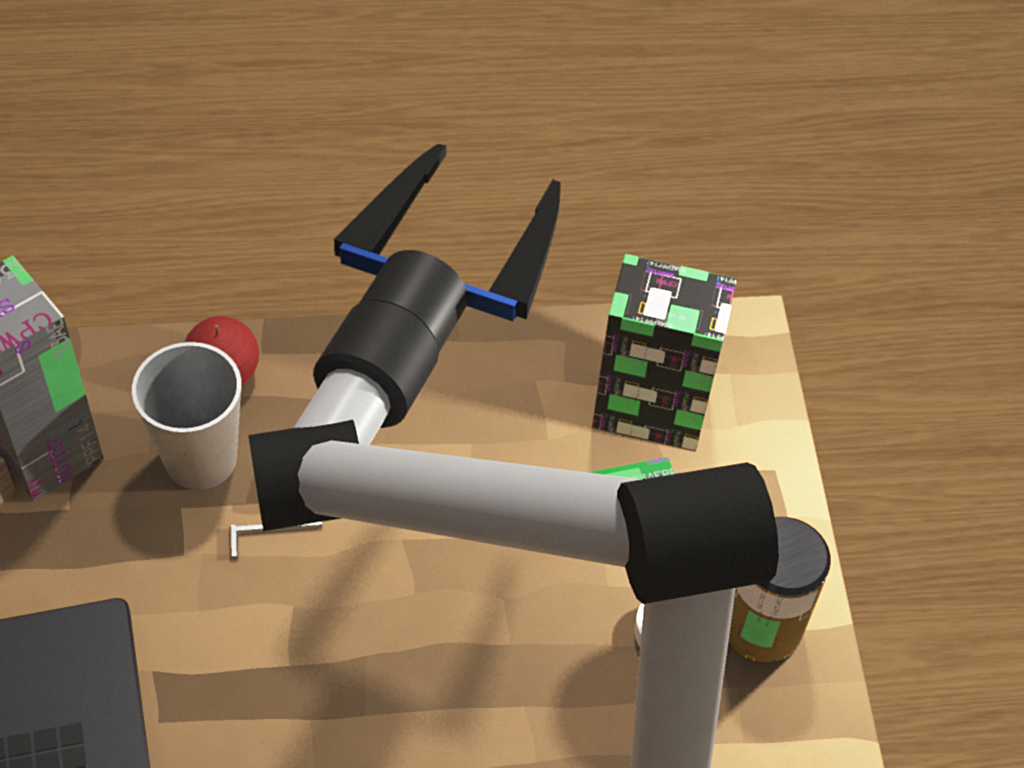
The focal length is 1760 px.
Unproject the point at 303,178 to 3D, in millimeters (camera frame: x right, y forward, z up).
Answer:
(-337, 2853, 332)

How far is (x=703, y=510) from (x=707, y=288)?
563 millimetres

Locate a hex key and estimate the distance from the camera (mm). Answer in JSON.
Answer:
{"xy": [256, 529], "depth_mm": 1417}

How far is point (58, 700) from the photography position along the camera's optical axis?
52.01 inches

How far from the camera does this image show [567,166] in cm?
289.2

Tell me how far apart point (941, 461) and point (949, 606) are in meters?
0.239

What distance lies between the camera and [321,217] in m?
2.809

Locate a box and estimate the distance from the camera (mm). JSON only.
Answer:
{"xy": [661, 351], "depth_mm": 1380}

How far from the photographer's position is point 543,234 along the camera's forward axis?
1.213 m

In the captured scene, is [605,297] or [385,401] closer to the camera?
[385,401]

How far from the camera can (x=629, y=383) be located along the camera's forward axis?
56.14 inches

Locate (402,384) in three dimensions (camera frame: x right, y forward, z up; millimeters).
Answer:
(-69, 1105, 0)

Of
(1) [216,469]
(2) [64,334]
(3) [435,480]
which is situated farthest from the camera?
(1) [216,469]

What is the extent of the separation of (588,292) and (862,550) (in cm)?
58.7

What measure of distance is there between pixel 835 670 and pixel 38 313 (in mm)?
665

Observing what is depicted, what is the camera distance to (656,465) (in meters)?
1.473

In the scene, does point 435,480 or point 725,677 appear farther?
point 725,677

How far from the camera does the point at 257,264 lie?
108.29 inches

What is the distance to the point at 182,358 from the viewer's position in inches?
55.16
